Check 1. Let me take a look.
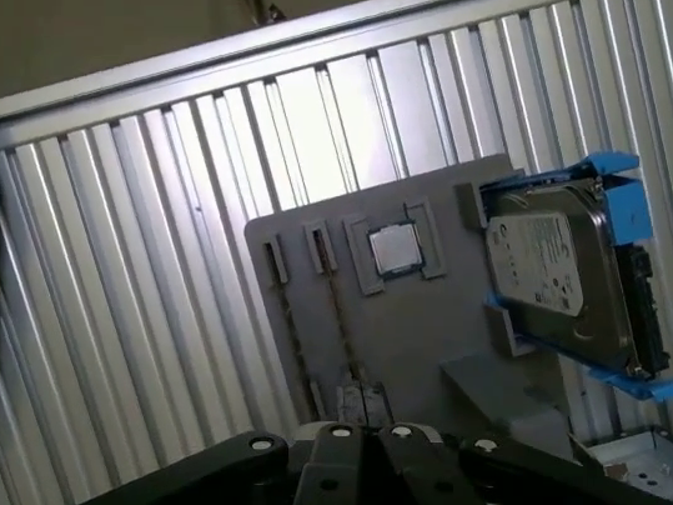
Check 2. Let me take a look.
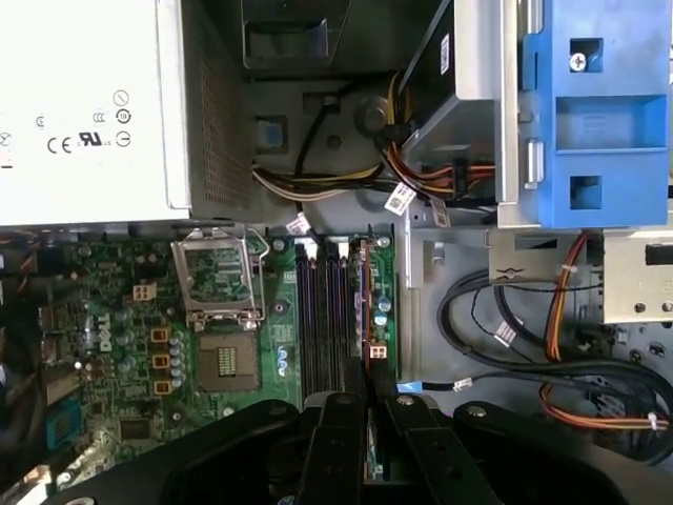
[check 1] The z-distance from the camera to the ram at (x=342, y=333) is 37.2 cm.
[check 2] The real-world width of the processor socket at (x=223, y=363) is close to 4.2 cm.
